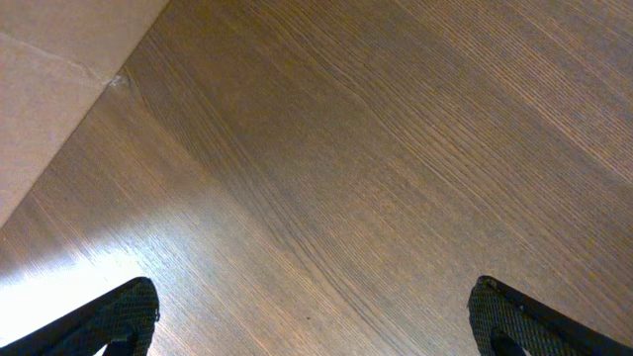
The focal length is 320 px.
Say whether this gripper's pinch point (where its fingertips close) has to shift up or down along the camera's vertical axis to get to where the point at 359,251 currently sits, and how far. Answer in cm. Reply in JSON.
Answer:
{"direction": "down", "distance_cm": 4.4}

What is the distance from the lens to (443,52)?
326 mm

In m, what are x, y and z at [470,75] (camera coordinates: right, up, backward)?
(0.152, 0.104, -0.320)

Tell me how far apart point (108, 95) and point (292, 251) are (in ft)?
1.021

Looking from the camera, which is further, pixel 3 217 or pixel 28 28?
pixel 3 217

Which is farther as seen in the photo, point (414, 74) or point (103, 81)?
point (103, 81)

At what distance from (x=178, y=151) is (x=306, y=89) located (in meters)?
0.172

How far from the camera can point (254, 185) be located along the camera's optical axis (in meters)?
0.367

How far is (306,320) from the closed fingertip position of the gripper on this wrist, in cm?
28.6

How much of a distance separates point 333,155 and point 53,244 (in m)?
0.397

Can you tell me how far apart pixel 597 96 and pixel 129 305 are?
1.290ft

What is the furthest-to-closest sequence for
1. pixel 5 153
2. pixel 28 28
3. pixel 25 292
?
pixel 25 292 → pixel 5 153 → pixel 28 28

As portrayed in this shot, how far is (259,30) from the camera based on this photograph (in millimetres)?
367

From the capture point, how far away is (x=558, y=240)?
0.303 meters

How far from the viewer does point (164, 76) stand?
15.45 inches

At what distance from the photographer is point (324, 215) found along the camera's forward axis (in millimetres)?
350

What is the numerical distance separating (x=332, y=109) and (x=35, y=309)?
0.481 metres

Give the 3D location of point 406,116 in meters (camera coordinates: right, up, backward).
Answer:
(0.092, 0.065, -0.333)

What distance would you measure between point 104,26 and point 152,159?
0.158 meters

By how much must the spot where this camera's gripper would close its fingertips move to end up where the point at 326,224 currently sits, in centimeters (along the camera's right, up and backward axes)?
(1.0, -1.6, -25.4)

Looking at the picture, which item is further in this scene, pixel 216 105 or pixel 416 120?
pixel 216 105

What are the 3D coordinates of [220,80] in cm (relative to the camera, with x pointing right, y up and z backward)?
(-11.6, 11.6, -37.7)

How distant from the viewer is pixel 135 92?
1.317ft

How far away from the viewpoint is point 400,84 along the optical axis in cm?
33.4

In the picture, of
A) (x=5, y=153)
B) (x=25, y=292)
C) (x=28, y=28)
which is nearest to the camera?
(x=28, y=28)

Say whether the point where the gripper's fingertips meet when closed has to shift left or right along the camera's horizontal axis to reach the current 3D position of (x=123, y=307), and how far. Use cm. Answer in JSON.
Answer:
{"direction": "left", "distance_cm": 4.7}

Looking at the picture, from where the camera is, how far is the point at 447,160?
324mm
